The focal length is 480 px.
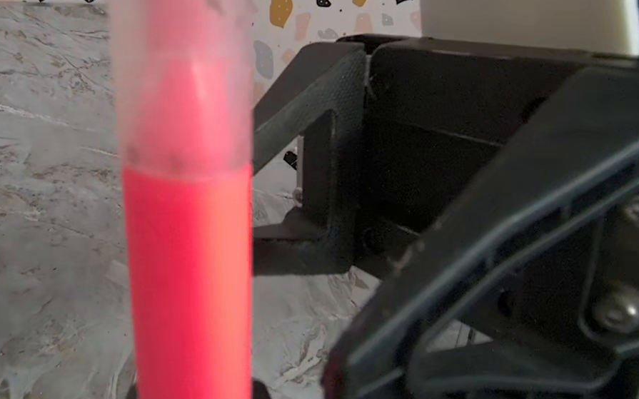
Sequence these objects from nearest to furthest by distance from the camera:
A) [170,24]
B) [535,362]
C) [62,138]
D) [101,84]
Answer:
[170,24] → [535,362] → [62,138] → [101,84]

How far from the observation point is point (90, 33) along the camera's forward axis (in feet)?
2.151

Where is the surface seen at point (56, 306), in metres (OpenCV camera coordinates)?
(-0.201, 0.078, 0.343)

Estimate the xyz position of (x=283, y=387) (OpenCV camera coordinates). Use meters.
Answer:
(-0.036, 0.147, 0.434)

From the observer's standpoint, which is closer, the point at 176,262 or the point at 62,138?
the point at 176,262

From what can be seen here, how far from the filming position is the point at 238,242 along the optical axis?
0.056 metres

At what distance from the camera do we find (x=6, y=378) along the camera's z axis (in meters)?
0.289

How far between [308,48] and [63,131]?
42.9cm

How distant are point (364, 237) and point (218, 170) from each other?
0.116m

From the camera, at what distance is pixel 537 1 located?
129 mm

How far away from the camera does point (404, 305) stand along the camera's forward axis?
0.079 m

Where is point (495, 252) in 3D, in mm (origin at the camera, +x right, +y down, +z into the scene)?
(28, 8, 92)

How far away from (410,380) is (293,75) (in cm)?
8.0

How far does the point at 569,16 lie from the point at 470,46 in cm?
2.1

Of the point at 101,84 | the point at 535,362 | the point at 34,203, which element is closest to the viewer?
the point at 535,362

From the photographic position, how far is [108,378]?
335 millimetres

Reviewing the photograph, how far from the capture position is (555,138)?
99 millimetres

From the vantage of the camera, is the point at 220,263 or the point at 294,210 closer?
the point at 220,263

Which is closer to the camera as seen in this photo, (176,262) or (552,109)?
(176,262)

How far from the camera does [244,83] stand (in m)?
0.051

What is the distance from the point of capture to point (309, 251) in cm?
14.8

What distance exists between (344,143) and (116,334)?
0.293 meters

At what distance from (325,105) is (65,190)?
0.376m
